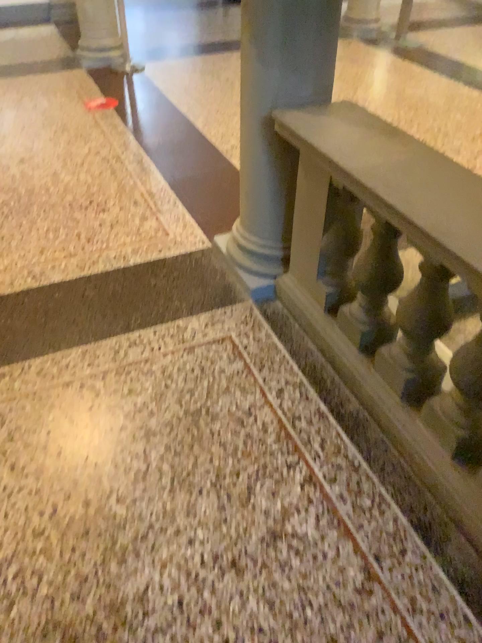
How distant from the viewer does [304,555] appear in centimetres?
165

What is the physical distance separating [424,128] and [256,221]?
2724 millimetres

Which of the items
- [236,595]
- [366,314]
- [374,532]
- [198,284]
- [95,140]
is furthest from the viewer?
[95,140]

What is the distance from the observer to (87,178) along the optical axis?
369cm

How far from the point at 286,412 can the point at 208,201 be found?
177 centimetres

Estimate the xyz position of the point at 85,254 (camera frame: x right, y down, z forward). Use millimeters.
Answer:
(-842, -332, 2920)

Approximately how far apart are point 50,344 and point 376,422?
1.43m

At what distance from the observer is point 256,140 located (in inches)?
89.1

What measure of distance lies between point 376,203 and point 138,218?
1.97 metres

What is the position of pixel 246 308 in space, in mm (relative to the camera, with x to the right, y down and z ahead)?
(29, -27, 2555)

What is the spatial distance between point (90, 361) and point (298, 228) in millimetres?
1045

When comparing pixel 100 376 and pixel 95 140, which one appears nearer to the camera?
pixel 100 376

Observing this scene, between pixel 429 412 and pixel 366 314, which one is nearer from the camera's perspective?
pixel 429 412

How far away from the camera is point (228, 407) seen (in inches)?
82.7

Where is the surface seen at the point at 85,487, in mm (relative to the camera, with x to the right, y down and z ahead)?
(-528, 589, 1830)

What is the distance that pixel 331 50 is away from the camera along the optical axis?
214 cm

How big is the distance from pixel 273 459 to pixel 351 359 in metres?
0.50

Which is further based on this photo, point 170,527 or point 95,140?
point 95,140

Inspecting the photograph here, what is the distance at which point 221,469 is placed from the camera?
189 cm

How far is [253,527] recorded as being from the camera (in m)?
1.72

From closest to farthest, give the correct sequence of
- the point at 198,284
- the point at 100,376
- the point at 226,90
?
the point at 100,376, the point at 198,284, the point at 226,90

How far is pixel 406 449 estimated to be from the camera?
187 cm

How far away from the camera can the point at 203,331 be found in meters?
2.43
